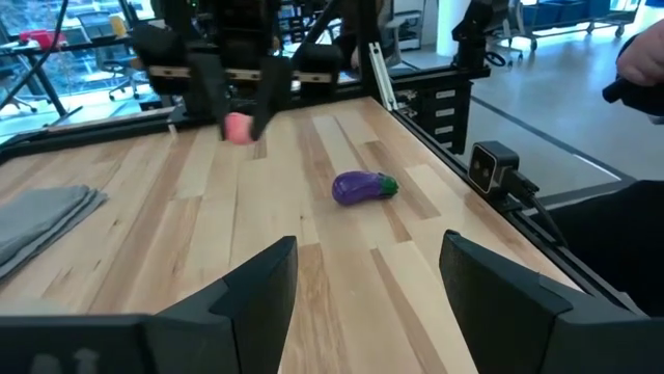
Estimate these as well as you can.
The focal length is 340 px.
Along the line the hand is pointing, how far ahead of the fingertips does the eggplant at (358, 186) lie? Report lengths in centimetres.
26.6
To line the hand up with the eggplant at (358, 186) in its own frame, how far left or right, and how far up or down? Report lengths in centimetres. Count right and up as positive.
(1.5, -7.2)
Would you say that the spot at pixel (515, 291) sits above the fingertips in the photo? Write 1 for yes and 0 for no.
0
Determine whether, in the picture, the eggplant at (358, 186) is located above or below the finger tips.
above
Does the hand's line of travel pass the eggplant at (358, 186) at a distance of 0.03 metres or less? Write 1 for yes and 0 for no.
0
